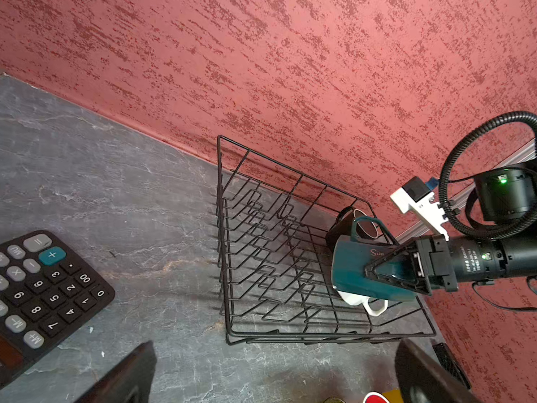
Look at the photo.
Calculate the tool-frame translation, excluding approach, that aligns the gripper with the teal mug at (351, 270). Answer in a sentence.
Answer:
It's 115mm to the right and 139mm down in the gripper's frame.
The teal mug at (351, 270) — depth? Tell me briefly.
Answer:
I'd estimate 356mm.
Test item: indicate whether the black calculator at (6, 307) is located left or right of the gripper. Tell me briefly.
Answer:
Left, no doubt.
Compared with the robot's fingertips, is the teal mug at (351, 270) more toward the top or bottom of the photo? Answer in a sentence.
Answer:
The teal mug at (351, 270) is closer to the top edge than the robot's fingertips.
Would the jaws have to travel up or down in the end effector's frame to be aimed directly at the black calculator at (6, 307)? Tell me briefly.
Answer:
Go down.
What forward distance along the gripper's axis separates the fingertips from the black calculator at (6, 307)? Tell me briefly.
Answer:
About 111mm, forward only.
